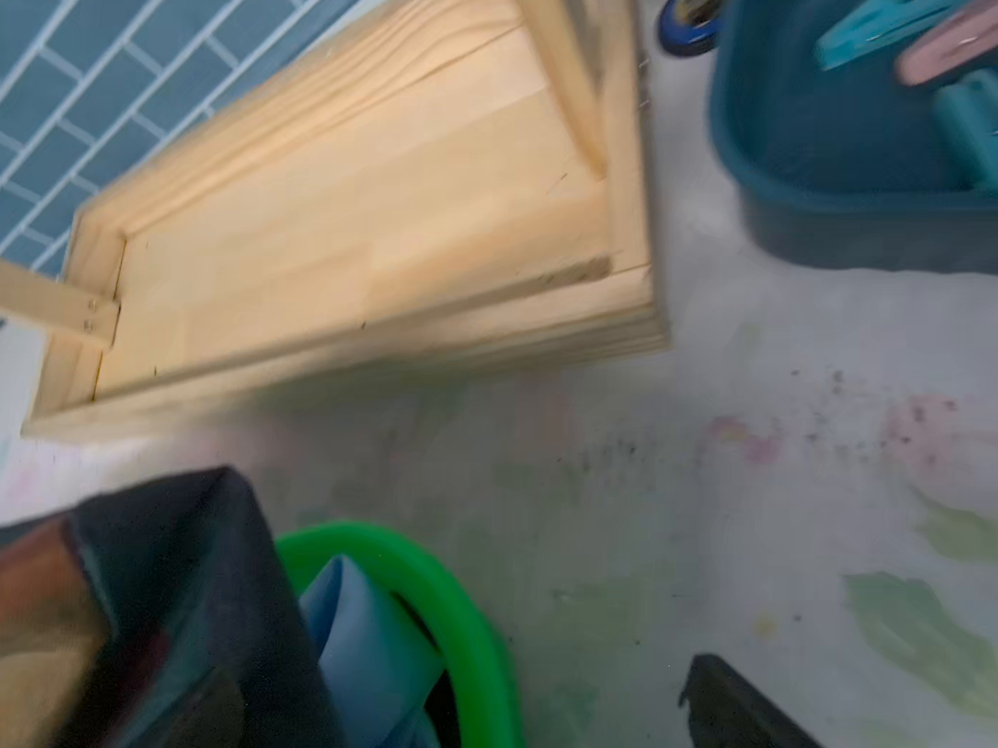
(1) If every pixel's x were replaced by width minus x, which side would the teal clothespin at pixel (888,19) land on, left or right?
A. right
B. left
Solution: B.
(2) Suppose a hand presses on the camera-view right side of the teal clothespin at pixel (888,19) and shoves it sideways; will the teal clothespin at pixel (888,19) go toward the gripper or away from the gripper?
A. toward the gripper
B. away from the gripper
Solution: A.
